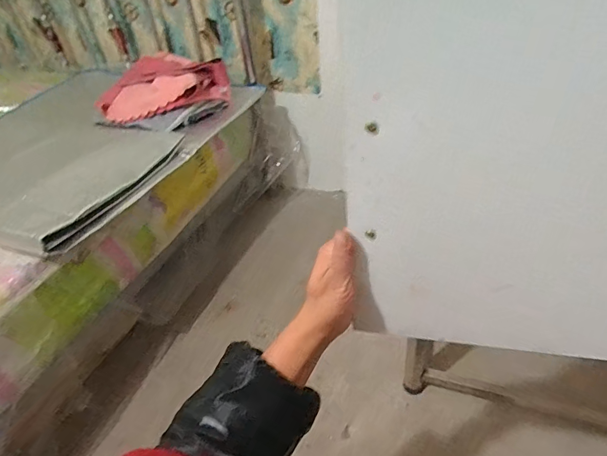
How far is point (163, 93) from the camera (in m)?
1.189
